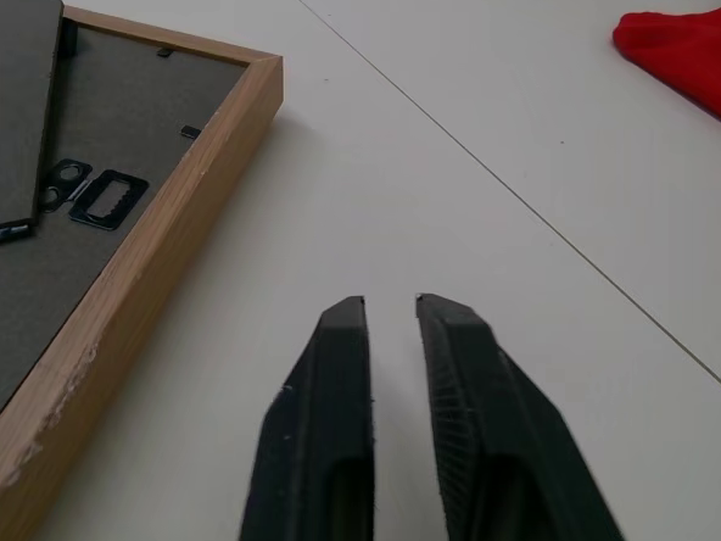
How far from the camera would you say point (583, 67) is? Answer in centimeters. 23.9 cm
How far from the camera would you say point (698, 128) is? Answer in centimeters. 21.8 cm
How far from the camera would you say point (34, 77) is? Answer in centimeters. 14.8 cm
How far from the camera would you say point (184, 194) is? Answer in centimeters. 12.7 cm
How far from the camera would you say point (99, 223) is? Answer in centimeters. 12.2 cm
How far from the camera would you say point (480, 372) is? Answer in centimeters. 7.0 cm
